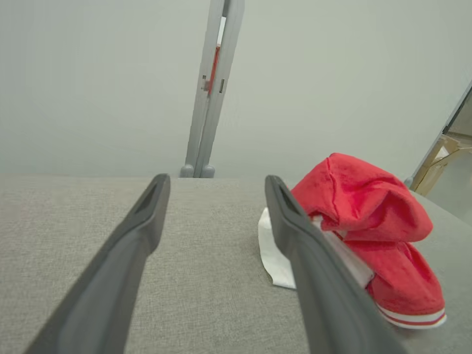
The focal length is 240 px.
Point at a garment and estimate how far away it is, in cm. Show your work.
Position in the image: (367, 236)
Edge pixels: (360, 258), (424, 210)
Span in pixels = √((424 - 360)² + (258 - 210)²) = 80 px
Physical span ≈ 7.4 cm
Depth = focal length · physical span / span in pixels = 240 · 7.4 / 80 = 22.2 cm
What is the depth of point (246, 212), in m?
0.358
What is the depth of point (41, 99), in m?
0.546
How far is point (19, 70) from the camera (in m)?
0.506
